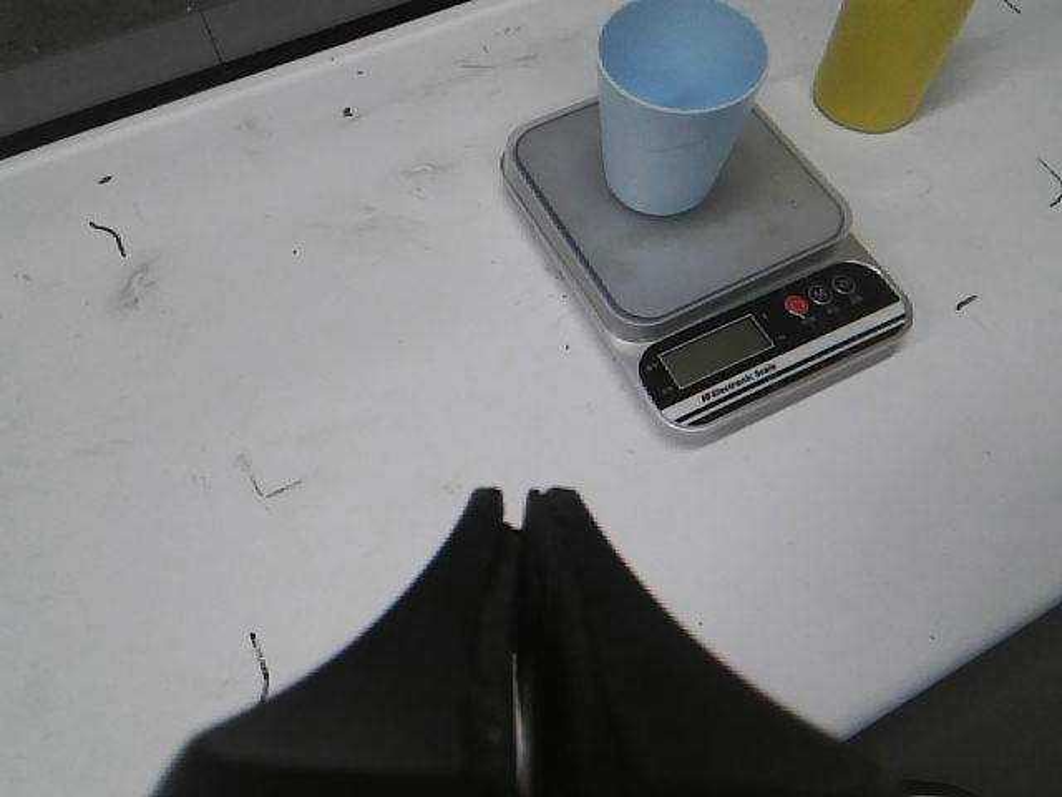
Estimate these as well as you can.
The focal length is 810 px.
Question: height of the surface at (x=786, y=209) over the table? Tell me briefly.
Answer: Its height is 36 mm.

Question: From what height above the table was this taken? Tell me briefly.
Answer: The camera is at 364 mm.

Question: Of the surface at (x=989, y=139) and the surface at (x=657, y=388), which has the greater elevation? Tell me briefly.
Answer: The surface at (x=657, y=388) is higher.

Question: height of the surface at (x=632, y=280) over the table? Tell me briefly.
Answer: Its height is 37 mm.

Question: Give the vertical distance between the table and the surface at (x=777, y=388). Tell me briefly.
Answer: Its height is 19 mm.

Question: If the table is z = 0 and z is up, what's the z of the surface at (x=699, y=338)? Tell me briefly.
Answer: It's 21 mm up.

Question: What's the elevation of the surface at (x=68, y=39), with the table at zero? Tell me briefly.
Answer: Its height is 58 mm.

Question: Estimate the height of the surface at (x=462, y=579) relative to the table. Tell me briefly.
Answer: Its height is 272 mm.

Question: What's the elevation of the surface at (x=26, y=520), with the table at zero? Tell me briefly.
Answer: Its height is 0 mm.

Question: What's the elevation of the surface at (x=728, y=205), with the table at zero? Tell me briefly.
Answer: It's 37 mm up.

